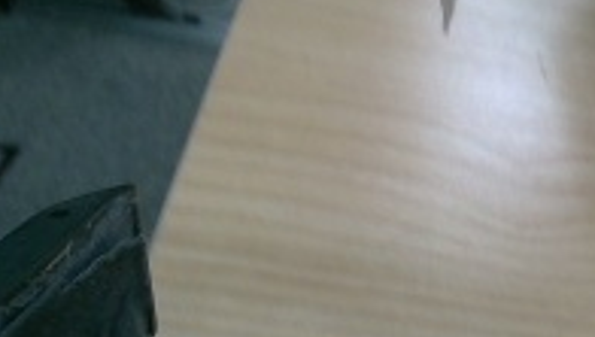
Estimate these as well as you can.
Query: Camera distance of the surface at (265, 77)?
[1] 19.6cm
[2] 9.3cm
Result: [1] 19.6cm
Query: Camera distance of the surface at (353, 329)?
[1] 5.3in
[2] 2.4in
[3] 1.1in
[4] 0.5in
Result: [1] 5.3in
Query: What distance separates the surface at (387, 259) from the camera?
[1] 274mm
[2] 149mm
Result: [2] 149mm
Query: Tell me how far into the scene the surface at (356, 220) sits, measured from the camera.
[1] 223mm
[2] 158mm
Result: [2] 158mm
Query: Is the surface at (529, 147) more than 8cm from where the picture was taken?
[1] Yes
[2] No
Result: [1] Yes
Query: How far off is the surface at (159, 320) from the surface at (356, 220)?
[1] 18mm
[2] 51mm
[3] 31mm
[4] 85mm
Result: [2] 51mm
